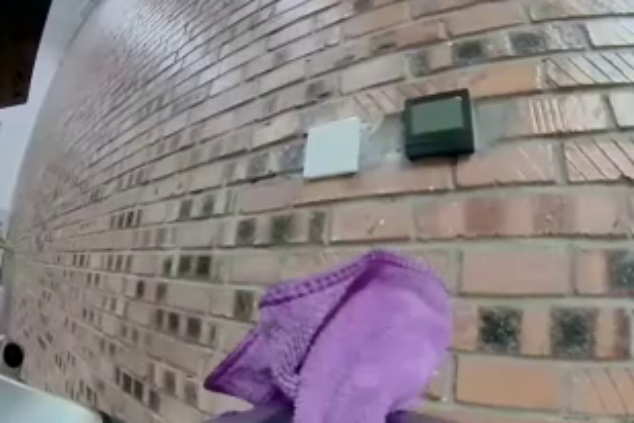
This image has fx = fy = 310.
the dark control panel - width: 8.8 cm
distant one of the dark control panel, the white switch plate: the white switch plate
